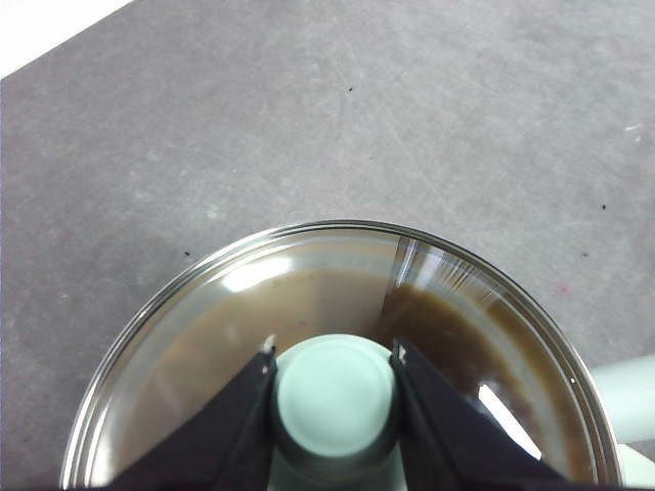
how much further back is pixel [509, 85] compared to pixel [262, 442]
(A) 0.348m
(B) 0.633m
A
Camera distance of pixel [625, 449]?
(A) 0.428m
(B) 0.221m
B
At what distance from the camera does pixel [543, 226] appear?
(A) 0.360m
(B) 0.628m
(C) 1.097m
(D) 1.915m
A
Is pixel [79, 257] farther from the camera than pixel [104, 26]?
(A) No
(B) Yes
A
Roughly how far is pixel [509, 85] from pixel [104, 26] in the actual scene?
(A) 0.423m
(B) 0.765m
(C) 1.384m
A
